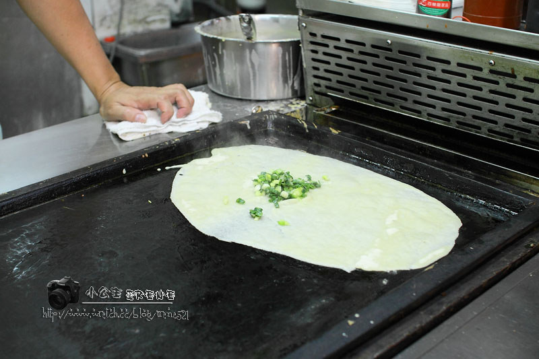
Query: Kindly provide the distance between the flat dough pancake near x=318, y=217 and the stainless steel pot rim near x=244, y=40. Round it. Answer in a sentence.
Result: The flat dough pancake near x=318, y=217 and the stainless steel pot rim near x=244, y=40 sit about 0.4 metres from each other.
Query: Tell me how far into the scene the point at x=157, y=244 sits, measured from the camera. Round it. Answer in a sentence.
Result: The camera's distance to the point at x=157, y=244 comes out to 1.0 metres.
Query: Which object, the flat dough pancake near x=318, y=217 or the stainless steel bowl near x=252, y=57, has more distance to the camera? Answer in a sentence.
Result: Of the pair the flat dough pancake near x=318, y=217 and the stainless steel bowl near x=252, y=57, the one farther out is the stainless steel bowl.
Query: Tell me the distance from the camera to the stainless steel pot rim near x=244, y=40. Round it. Answer in a sentence.
Result: From the lens, the stainless steel pot rim near x=244, y=40 is about 1.3 metres away.
Query: Depth estimate for the folded rag near x=171, y=124, please. Round it. Answer in a sentence.
Result: The estimated depth of the folded rag near x=171, y=124 from the camera is 1.2 metres.
